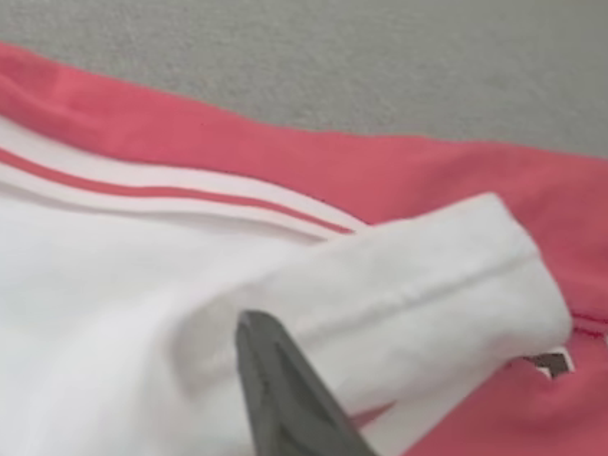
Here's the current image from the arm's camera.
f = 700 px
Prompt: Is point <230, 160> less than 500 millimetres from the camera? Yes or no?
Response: Yes

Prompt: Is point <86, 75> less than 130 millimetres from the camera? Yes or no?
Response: No

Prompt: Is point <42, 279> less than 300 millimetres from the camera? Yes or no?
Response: Yes

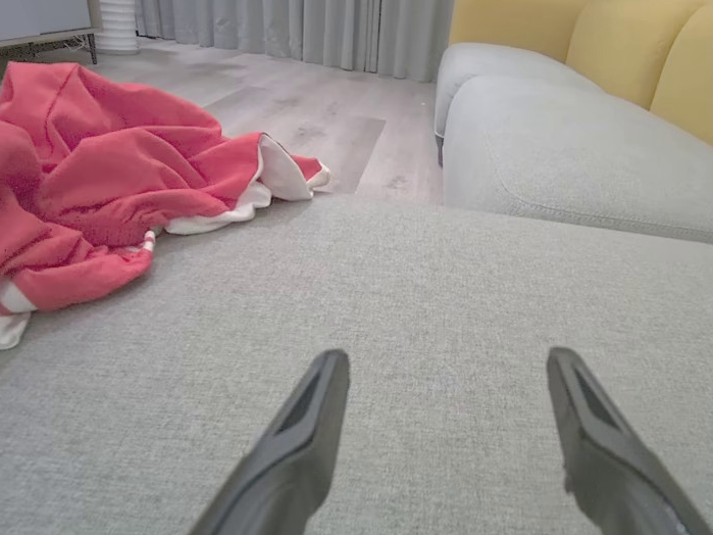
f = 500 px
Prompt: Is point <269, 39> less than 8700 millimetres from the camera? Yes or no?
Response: Yes

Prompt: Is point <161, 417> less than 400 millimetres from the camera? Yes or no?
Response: Yes

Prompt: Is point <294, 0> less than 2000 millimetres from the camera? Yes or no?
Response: No

